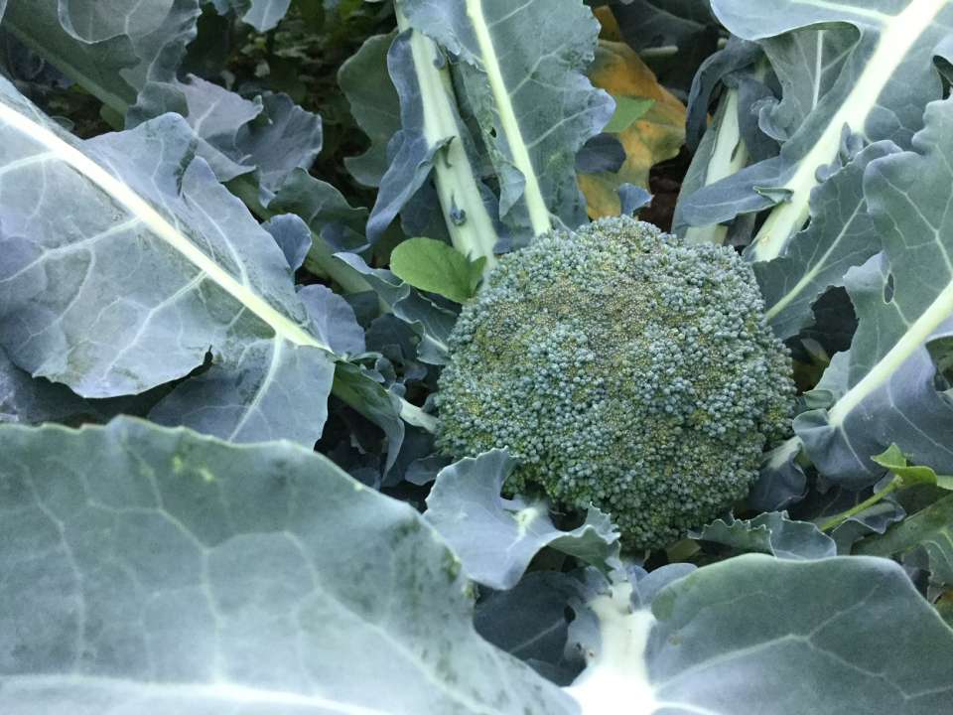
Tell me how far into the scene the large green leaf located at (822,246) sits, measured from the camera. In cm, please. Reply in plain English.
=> The large green leaf located at (822,246) sits 60.5cm from the camera.
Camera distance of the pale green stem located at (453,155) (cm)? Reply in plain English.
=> The estimated depth of the pale green stem located at (453,155) from the camera is 66.1cm.
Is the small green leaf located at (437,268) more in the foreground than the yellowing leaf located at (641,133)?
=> yes
